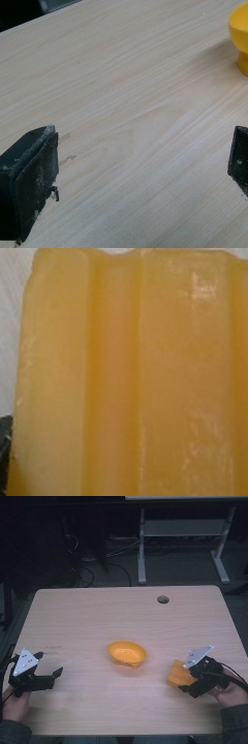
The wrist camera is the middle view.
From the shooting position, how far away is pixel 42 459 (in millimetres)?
77

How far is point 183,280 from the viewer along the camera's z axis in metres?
0.086

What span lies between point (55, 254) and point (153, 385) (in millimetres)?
35

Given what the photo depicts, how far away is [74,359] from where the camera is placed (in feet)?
0.269

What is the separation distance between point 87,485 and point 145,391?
0.021m

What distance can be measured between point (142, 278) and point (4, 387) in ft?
0.262

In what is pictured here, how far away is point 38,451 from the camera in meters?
0.077

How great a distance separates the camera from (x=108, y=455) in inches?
3.02

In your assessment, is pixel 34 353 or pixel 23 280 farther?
pixel 23 280

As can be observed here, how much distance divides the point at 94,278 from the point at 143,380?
0.024m

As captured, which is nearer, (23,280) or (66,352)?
(66,352)

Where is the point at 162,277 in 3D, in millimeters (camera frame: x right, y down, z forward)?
(8, -19, 86)

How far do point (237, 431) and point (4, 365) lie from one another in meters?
0.097

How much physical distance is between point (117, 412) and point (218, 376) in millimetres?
21

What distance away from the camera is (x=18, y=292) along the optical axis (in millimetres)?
158

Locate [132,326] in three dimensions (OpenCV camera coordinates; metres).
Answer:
(0.002, -0.009, 0.084)

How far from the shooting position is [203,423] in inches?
3.05

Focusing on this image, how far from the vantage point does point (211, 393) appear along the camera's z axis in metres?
0.079

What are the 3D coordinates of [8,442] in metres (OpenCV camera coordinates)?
(-0.023, 0.014, 0.081)

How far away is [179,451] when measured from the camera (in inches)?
2.99
